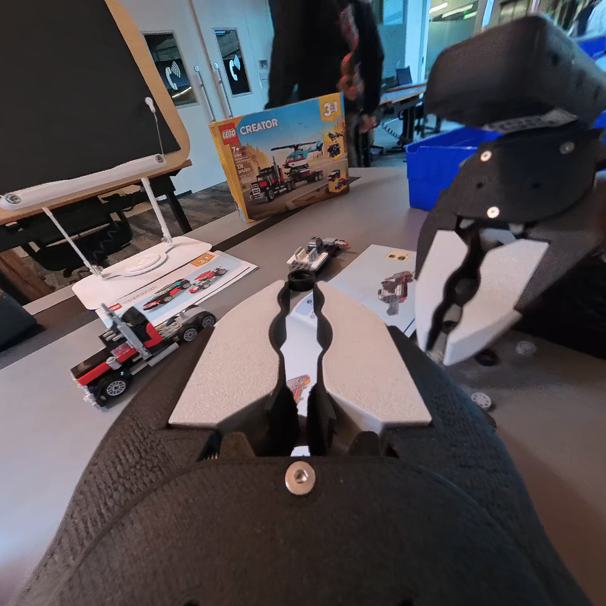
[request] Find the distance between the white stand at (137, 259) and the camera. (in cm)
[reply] 50.4 cm.
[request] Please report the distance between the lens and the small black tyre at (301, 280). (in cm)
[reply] 13.1 cm.
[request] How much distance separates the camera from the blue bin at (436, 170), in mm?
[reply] 391 mm.
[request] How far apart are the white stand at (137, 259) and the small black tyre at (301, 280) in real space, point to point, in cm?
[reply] 50.1 cm.
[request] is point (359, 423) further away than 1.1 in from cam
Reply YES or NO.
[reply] YES.
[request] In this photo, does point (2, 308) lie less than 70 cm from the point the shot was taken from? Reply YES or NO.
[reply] YES.
